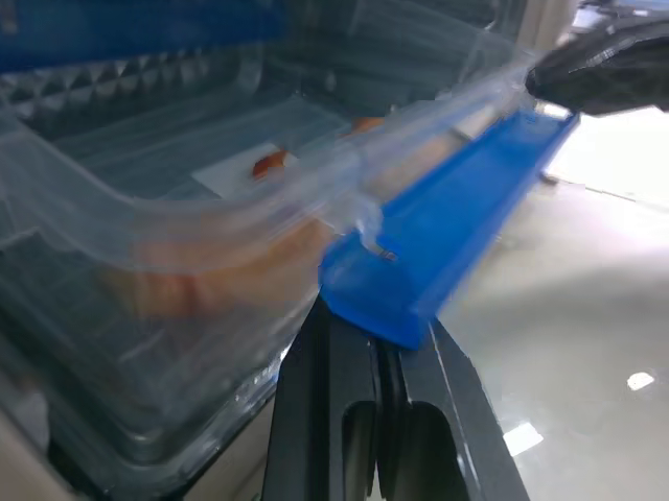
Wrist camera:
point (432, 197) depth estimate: 11.1 centimetres
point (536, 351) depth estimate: 18.3 centimetres
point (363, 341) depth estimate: 6.9 centimetres
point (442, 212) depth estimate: 10.6 centimetres
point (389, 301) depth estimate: 7.3 centimetres
